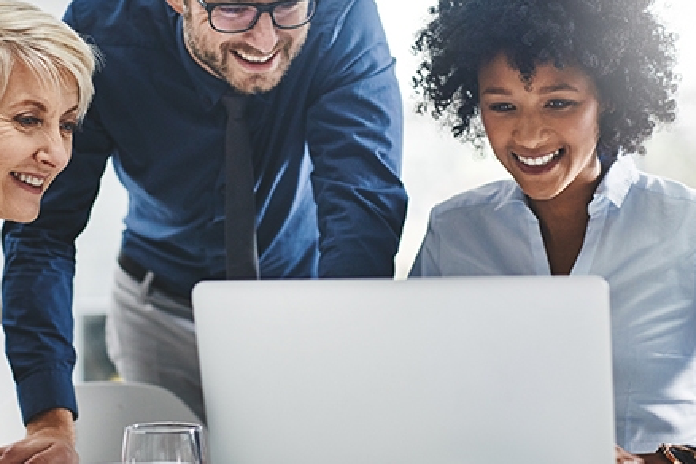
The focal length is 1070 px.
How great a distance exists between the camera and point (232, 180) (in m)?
2.13

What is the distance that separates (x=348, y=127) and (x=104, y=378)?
1.37 meters

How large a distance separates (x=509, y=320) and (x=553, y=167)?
89 centimetres

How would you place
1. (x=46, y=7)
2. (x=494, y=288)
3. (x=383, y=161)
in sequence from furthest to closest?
(x=46, y=7)
(x=383, y=161)
(x=494, y=288)

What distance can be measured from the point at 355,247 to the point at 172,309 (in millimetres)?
509

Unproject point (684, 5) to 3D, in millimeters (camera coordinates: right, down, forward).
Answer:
(1065, -718, 3363)

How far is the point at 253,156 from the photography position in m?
2.14

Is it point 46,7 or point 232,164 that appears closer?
point 232,164

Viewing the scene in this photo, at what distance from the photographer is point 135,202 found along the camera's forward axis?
90.2 inches

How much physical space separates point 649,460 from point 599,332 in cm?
40

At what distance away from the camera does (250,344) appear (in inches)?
40.3

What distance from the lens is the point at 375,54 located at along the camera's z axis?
213cm

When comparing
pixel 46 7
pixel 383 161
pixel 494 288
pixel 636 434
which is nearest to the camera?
pixel 494 288

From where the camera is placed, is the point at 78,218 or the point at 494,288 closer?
the point at 494,288

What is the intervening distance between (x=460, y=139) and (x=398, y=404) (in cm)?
109

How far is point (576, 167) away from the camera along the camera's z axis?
71.6 inches

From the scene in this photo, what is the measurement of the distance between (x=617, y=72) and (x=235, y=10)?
711mm

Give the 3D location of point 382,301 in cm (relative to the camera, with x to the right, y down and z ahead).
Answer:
(3, 6, 99)

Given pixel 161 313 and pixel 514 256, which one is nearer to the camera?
pixel 514 256

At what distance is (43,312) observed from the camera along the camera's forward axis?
2.13 metres

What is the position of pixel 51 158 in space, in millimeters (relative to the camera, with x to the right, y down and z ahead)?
(-491, -122, 1764)

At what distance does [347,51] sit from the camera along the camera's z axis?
6.87 feet

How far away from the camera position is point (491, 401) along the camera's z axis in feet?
3.20
